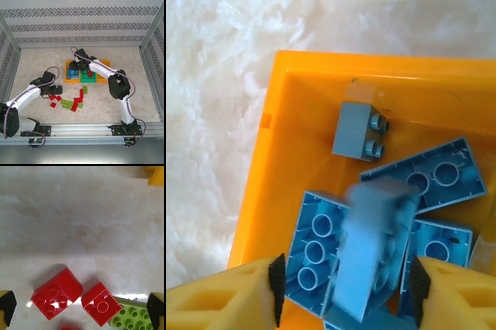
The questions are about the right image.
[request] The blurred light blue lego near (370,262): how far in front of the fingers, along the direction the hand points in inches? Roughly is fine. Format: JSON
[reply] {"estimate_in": 1}
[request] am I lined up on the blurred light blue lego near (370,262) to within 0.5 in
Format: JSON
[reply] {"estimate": false}
